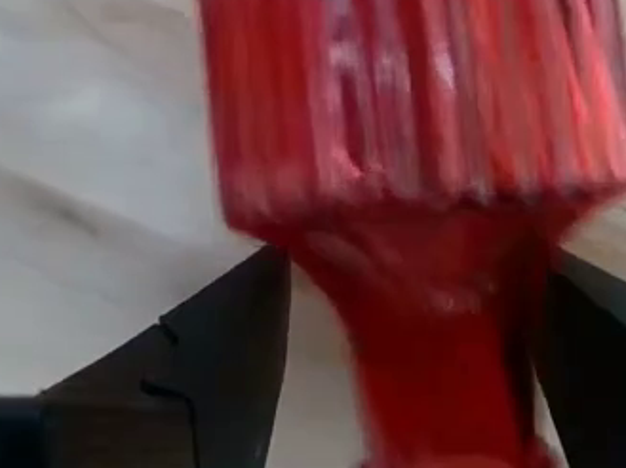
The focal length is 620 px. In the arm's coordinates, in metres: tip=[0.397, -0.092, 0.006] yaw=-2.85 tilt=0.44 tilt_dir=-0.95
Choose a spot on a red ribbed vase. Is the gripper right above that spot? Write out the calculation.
Red ribbed vase: at (413, 29)
Going straight down, the gripper lands at: (409, 266)
Error right in the picture ~ 0.003 m
Error up in the picture ~ 0.030 m
Picture right, in the arm's axes = (cos(yaw), sin(yaw)) = (cos(-2.85), sin(-2.85)) = (-0.958, -0.287)
Picture up, in the arm's axes = (-sin(yaw), cos(yaw)) = (0.287, -0.958)
Move = error right * picture right + error up * picture up = 0.003 * (-0.958, -0.287) + 0.030 * (0.287, -0.958) = (0.006, -0.030) m
New position = tip + move = (0.397, -0.092) + (0.006, -0.030) = (0.403, -0.122) m
Length of the move = sqrt(0.006**2 + (-0.030)**2) = 0.031 m
Lined up (within 0.02 m)? 0.031 >= 0.02, so no
